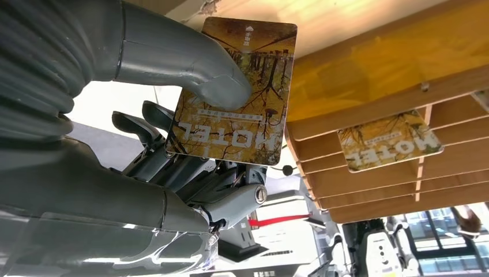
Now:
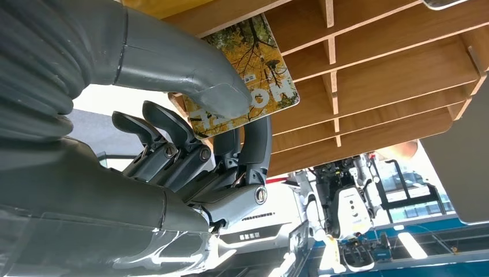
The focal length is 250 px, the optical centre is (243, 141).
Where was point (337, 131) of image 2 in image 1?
[417, 190]
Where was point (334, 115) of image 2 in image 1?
[417, 178]
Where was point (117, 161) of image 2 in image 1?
hidden
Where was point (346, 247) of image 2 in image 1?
out of view
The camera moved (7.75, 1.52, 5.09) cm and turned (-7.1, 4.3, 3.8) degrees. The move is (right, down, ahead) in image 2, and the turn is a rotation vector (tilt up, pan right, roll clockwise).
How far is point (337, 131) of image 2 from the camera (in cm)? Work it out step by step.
Same point in image 1: (417, 190)
Lens distortion: small
Without the rotation = (417, 190) rotated by (7.1, -4.3, -3.8) degrees = (390, 147)
Parallax in x = 390 - 337 = 53 px
Pixels from centre = 390 - 243 = 147 px
Depth = (focal length × move right - pixels from centre × move ahead) / parallax = (250 × 7.75 - 147 × 5.09) / 53 = (1937.5 - 748.23) / 53 = 1189.27 / 53 = 22.4 cm
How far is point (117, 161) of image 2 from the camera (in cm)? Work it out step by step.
Same point in image 1: hidden, so can't triangulate
Estimated depth ≈ 333.9 cm
